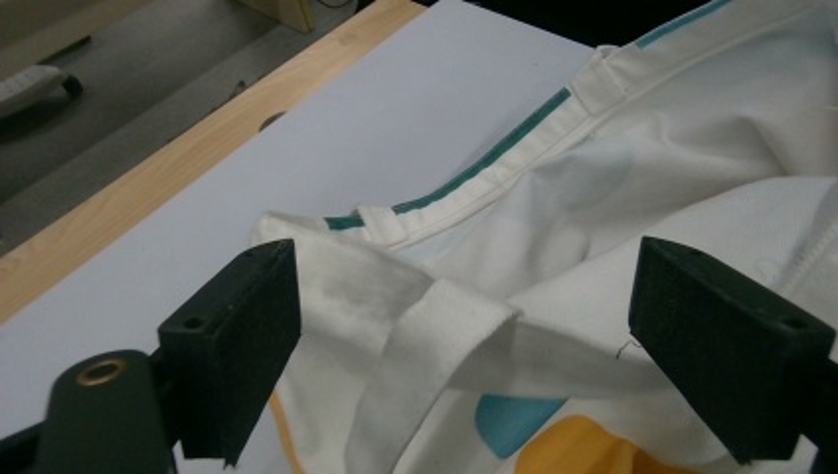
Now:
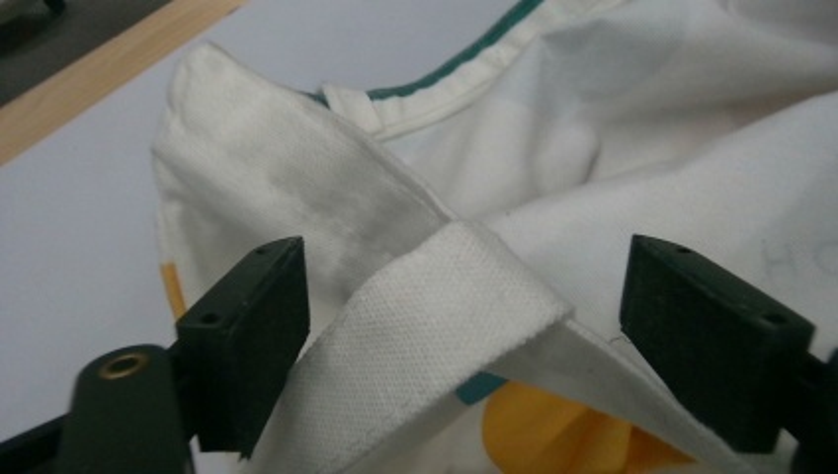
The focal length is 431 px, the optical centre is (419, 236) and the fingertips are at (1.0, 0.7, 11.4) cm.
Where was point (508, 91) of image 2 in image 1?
[510, 212]
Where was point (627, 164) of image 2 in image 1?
[613, 244]
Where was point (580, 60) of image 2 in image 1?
[562, 182]
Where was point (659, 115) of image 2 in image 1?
[629, 215]
